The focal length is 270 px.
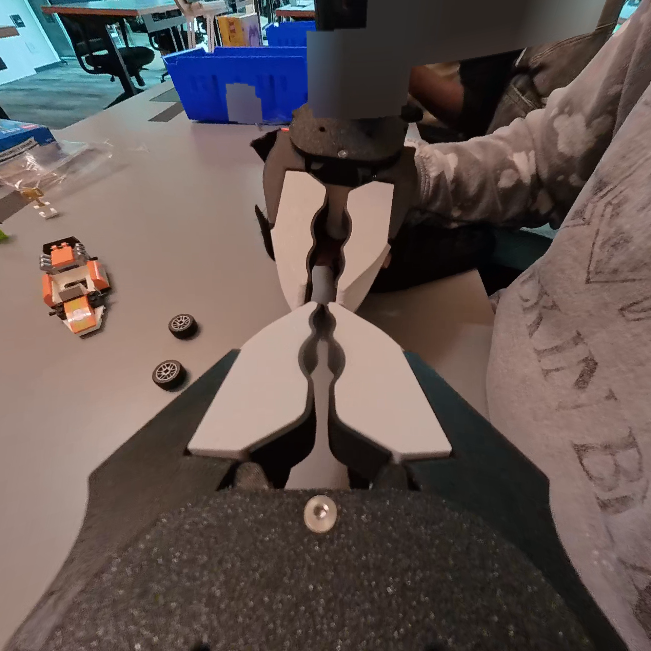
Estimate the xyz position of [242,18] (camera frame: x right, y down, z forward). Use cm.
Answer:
(-22.5, -83.6, 74.5)

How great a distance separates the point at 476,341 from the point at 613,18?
749 mm

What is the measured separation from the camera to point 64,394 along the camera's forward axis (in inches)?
7.85

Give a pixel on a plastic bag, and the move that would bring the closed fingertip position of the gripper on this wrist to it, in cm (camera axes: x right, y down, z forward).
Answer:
[53,165], offset (-39.5, -22.3, 25.4)

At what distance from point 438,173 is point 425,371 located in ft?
0.852

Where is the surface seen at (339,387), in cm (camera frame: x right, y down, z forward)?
(0.4, 1.8, 8.0)

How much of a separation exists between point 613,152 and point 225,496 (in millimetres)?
268

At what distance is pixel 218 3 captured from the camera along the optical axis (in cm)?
79.8

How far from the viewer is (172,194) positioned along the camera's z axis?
389 millimetres

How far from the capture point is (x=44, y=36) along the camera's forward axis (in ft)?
13.205

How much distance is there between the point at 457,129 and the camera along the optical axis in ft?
2.357

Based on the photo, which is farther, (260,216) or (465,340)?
(260,216)

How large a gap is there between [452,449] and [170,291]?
278mm

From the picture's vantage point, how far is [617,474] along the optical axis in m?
0.119

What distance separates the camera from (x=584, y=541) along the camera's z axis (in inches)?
4.76

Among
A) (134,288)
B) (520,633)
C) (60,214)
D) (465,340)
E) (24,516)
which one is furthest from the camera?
(60,214)

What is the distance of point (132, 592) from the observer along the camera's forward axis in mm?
40

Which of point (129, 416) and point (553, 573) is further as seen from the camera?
point (129, 416)
